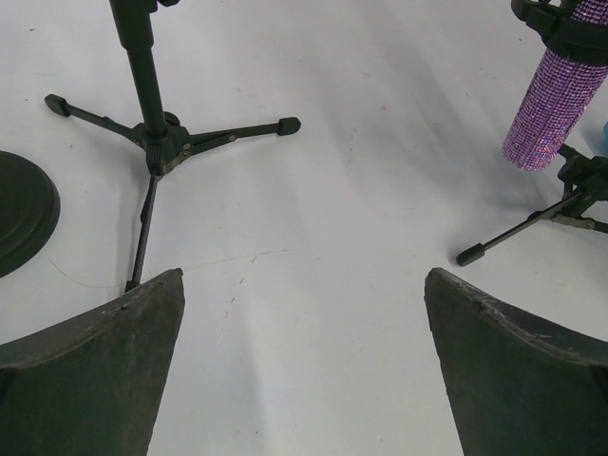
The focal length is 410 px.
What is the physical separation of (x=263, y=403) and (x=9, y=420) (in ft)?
0.662

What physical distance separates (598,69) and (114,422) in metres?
0.293

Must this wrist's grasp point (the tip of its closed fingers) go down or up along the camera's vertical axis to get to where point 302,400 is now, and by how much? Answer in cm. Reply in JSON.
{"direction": "down", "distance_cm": 8.7}

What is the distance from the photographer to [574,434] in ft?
0.220

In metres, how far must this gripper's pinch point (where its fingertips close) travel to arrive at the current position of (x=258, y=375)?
0.133

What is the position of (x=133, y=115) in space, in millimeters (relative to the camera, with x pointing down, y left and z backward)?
(-100, 151, -362)

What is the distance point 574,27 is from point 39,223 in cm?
34.8

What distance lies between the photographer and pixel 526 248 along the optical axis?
1.110ft

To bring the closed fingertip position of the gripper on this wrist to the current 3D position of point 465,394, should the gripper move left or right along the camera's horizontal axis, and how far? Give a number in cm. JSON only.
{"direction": "right", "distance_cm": 4.5}

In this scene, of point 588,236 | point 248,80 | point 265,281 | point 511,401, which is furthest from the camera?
point 248,80

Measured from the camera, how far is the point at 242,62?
1.386 ft

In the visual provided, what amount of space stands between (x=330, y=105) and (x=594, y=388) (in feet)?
1.215

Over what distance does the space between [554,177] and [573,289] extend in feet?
0.399

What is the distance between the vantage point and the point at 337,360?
268 millimetres

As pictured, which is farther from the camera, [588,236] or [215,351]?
[588,236]

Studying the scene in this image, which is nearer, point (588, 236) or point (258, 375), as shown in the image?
point (258, 375)

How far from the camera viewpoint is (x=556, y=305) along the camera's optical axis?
31.2cm

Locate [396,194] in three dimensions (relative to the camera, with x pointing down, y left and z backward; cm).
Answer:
(-2.9, -8.0, -35.2)

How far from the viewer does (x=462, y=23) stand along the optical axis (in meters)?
0.521

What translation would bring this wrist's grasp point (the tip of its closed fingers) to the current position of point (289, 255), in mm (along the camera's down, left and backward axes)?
(1, 11, -157)

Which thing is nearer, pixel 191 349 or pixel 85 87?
pixel 191 349

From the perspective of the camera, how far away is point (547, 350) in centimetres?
7.6

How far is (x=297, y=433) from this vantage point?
0.793 feet

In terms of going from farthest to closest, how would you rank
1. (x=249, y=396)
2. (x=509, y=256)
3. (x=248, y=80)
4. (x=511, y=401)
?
(x=248, y=80), (x=509, y=256), (x=249, y=396), (x=511, y=401)

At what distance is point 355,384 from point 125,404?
18.7 centimetres

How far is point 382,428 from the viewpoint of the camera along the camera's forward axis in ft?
0.816

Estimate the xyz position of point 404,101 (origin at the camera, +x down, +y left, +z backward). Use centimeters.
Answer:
(-13.1, -10.4, -42.1)
